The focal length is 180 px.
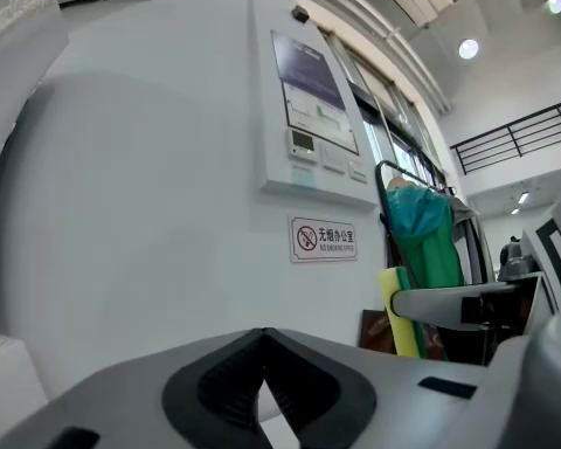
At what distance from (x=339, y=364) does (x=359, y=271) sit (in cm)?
52.7

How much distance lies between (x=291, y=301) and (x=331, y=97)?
0.738 meters

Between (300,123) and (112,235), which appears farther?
(300,123)

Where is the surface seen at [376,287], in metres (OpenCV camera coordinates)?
(0.334, 0.207, 0.552)

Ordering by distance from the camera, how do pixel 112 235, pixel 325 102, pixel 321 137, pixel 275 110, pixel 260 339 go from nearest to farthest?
pixel 260 339
pixel 112 235
pixel 275 110
pixel 321 137
pixel 325 102

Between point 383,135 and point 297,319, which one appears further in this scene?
point 383,135

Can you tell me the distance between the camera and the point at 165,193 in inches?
11.83

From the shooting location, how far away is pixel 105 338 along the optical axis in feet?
0.578

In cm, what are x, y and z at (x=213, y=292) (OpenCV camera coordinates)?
(-12.7, 13.0, 30.4)

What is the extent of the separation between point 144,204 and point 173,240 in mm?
90

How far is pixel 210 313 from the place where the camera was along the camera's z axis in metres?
0.290

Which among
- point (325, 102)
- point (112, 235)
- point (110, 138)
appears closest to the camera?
point (112, 235)

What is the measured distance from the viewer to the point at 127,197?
26.0 centimetres

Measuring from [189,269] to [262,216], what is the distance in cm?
19.4

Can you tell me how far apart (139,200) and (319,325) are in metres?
0.499

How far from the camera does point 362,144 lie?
0.643 metres

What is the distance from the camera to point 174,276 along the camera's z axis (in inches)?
10.80

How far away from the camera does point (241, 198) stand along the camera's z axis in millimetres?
385

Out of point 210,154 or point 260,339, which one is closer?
point 260,339

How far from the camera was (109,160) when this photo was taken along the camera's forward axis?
0.820 feet

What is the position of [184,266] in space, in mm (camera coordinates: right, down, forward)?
(-176, 74, 288)

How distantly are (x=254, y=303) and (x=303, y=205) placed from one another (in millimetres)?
277

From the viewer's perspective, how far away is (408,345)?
0.119 metres
